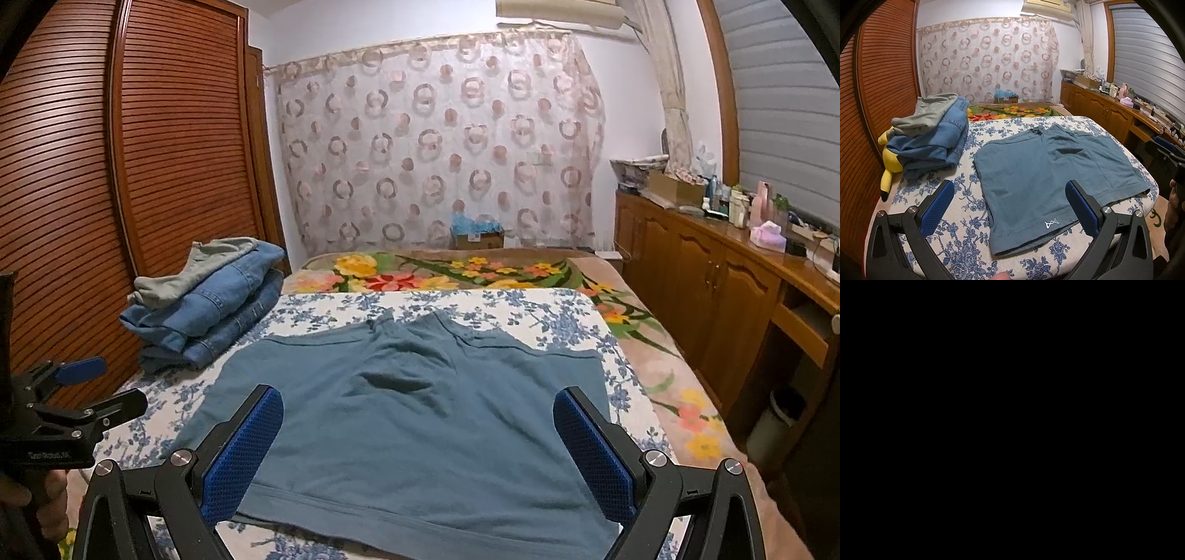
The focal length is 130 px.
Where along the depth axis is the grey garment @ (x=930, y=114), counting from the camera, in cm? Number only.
24.5
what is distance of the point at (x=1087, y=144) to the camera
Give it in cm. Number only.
34.9
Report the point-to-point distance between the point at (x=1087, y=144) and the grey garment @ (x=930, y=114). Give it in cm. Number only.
41.9
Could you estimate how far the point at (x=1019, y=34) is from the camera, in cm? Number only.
155.5
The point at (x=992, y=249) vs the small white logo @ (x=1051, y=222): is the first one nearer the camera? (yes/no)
Yes.
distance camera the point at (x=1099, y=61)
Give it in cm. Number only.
143.6
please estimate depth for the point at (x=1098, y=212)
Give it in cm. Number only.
6.0
